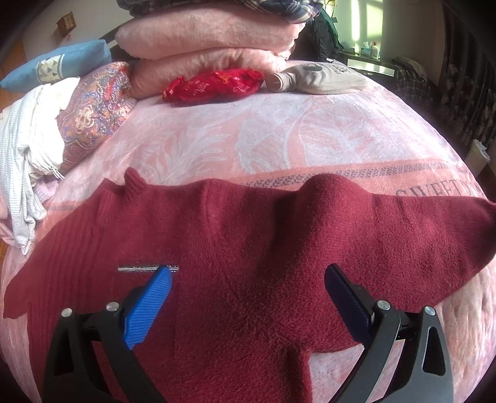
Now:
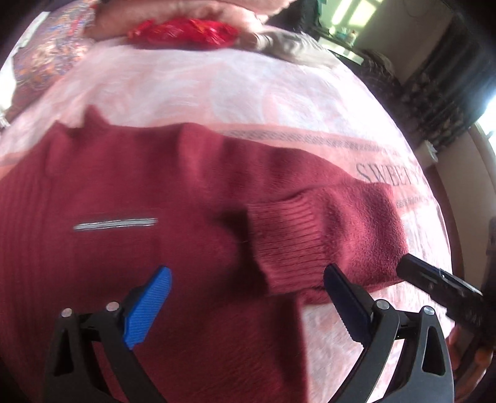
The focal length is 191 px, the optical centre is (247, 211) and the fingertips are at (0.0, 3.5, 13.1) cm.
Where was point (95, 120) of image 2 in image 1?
[134, 181]
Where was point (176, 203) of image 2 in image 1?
[198, 253]
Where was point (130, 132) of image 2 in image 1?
[163, 191]
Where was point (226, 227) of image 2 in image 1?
[239, 276]
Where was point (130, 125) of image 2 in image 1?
[165, 184]
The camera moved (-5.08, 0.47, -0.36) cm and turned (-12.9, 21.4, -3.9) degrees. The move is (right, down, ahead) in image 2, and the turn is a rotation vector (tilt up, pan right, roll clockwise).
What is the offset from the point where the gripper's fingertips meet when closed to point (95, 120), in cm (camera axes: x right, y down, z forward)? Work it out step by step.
In image 1: (134, 181)
Lens distortion: too large to triangulate
Depth ~ 15.1 cm
Right of the camera ~ -17.7 cm
Down from the camera ~ -10.6 cm
Offset = (right, down, depth) - fingertips = (-17.7, -10.6, 15.1) - (0.0, 3.5, 13.1) = (-17.7, -14.1, 2.0) cm
If I closed now, would that point be between the fingertips? no
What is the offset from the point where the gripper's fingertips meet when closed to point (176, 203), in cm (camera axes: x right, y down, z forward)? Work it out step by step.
In image 1: (198, 253)
Lens distortion: small
Without the rotation = (198, 253) rotated by (12.9, -21.4, 3.9) degrees = (110, 206)
Disparity in x = 110 - 176 = -66 px
Pixels from centre = 110 - 247 = -137 px
Depth = (focal length * move right - pixels from centre * move ahead) / disparity = (191 * (-5.08) - (-137) * (-0.36)) / (-66) = (-970.28 - 49.32) / (-66) = -1019.6 / (-66) = 15.4 cm
Right of the camera ~ -6.0 cm
Down from the camera ~ -0.6 cm
Offset = (right, down, depth) - fingertips = (-6.0, -0.6, 15.4) - (0.0, 3.5, 13.1) = (-6.0, -4.1, 2.3) cm
If I closed now, would that point be between the fingertips? no
